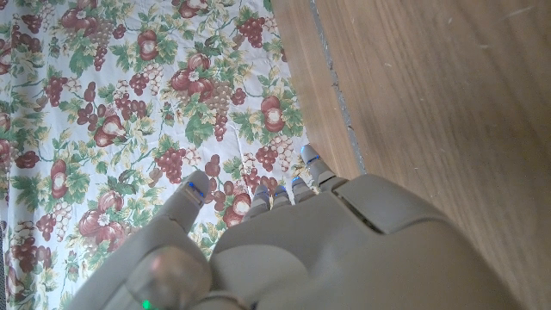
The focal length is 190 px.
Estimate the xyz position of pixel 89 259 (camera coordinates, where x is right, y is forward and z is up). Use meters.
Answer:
(-0.452, 0.481, -0.229)

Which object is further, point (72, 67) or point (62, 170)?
point (72, 67)

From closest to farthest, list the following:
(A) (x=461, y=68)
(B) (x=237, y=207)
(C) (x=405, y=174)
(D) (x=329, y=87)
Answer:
(A) (x=461, y=68) → (C) (x=405, y=174) → (D) (x=329, y=87) → (B) (x=237, y=207)

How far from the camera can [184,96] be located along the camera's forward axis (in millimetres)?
543

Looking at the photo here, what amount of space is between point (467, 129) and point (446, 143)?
0.65 inches

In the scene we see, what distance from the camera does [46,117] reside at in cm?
54.8

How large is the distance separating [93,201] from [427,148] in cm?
69.3

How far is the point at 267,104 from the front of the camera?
0.535 metres

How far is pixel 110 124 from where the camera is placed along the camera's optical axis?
53.8 cm

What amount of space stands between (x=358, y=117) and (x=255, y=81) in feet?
1.255

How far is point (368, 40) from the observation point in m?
0.179

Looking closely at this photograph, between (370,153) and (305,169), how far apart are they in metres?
0.291

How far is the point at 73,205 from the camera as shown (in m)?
0.505

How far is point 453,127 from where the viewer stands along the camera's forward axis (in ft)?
0.390

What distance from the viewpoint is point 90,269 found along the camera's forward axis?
478mm

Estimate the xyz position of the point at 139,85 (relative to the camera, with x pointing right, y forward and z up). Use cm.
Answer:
(-37.7, 55.3, 19.4)

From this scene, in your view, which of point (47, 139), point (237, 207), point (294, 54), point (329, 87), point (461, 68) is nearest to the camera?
point (461, 68)

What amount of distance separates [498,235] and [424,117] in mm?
75

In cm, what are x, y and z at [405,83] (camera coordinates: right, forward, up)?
(10.2, 14.7, 5.3)

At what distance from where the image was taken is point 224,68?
1.810 ft

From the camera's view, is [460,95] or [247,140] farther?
[247,140]

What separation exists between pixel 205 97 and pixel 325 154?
14.19 inches
